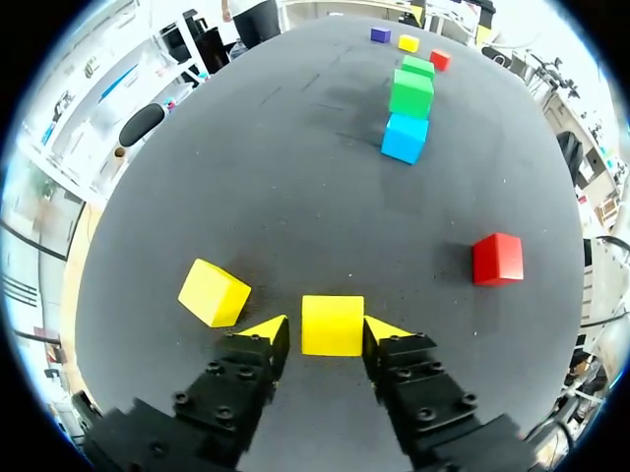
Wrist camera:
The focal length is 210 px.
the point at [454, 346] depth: 4 in
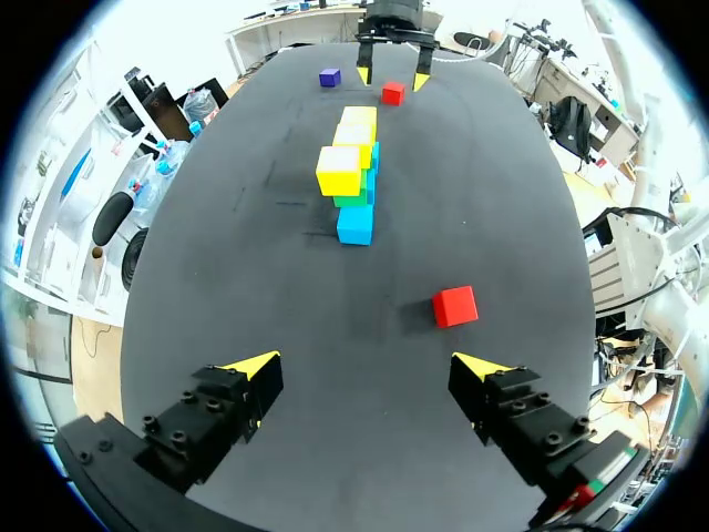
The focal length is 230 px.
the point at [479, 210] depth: 10 in
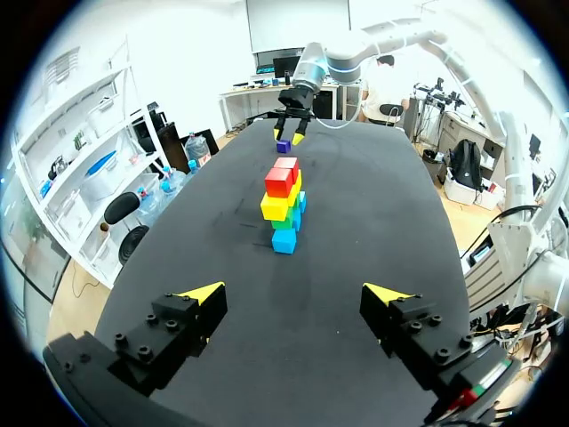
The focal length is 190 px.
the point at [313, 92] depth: 19 in
